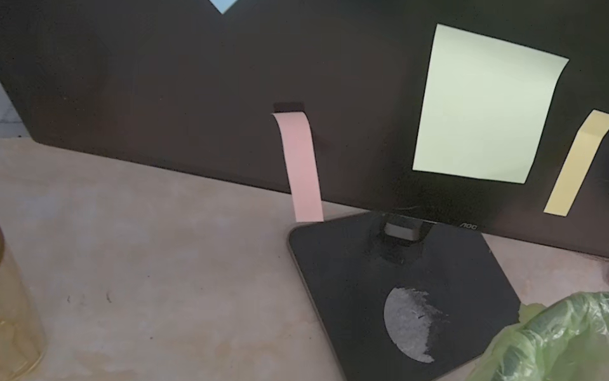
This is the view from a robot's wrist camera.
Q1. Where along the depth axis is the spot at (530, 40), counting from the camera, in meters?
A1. about 0.209 m

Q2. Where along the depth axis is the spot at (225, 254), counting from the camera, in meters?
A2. about 0.475 m

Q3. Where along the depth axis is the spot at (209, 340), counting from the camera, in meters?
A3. about 0.423 m

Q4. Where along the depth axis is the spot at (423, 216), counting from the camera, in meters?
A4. about 0.332 m

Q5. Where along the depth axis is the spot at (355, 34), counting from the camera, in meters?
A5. about 0.233 m

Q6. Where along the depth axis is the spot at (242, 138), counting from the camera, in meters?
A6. about 0.306 m

